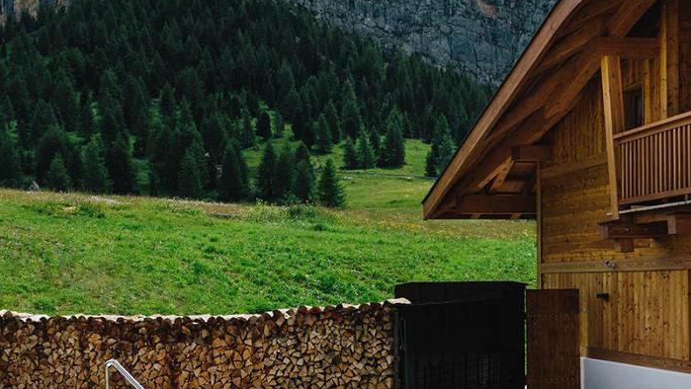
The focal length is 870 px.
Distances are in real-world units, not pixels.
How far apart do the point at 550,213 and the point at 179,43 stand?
2341 inches

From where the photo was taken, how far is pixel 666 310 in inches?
456

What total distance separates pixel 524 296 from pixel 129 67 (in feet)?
183

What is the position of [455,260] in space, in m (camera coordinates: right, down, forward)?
(3.14, 1.93, 26.07)

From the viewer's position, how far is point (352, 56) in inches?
3101

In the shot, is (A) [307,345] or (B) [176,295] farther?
(B) [176,295]

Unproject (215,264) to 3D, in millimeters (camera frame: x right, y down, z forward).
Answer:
(-3258, 1734, 21532)

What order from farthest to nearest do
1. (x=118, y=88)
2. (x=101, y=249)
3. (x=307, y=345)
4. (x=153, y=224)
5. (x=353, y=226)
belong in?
(x=118, y=88), (x=353, y=226), (x=153, y=224), (x=101, y=249), (x=307, y=345)

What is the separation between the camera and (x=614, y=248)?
41.9 ft

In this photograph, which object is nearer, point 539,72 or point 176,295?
point 539,72

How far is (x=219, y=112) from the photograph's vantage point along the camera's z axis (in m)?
59.6

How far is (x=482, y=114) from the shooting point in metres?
14.0

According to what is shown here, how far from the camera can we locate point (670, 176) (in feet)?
33.5

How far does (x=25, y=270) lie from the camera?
18.1 metres

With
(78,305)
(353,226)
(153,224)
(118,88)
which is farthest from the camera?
(118,88)

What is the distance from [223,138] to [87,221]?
97.3ft

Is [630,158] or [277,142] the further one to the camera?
[277,142]

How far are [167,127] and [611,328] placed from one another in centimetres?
4292

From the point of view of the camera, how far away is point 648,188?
417 inches

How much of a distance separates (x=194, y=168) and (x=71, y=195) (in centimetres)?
1704

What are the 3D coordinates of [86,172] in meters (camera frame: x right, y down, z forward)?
(-14.04, -1.23, 46.22)

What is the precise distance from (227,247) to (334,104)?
4457 centimetres

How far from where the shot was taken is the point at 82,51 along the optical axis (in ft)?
219
